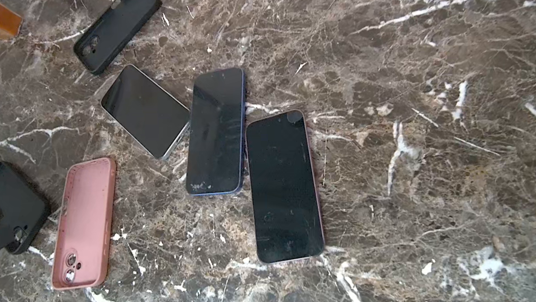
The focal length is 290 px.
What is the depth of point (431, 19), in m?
0.30
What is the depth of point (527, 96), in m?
0.26
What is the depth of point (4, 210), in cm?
41.3
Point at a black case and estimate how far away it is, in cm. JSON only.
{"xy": [126, 16], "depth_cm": 44.6}
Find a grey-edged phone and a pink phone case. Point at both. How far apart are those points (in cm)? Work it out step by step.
Grey-edged phone: at (146, 110), depth ≈ 37.7 cm
Pink phone case: at (83, 238), depth ≈ 36.3 cm
Gap in the image plane ≈ 17.1 cm
Depth gap = 37.7 - 36.3 = 1.4 cm
Straight-line distance = √(gap in the image plane² + depth gap²) = √(17.1² + 1.4²) = 17.2 cm
